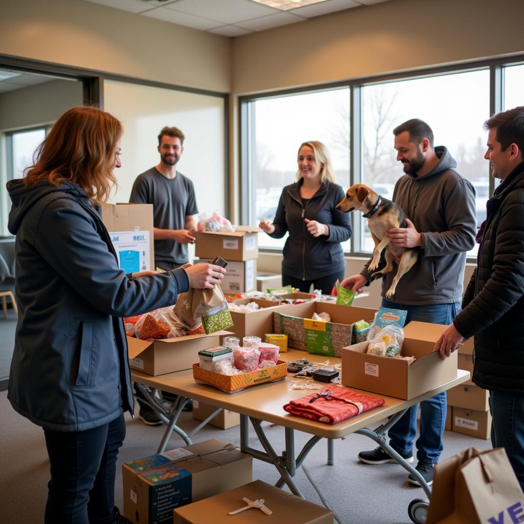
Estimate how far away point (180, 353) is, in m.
2.260
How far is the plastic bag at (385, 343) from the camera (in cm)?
211.3
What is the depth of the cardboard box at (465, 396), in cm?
344.1
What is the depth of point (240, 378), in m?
2.066
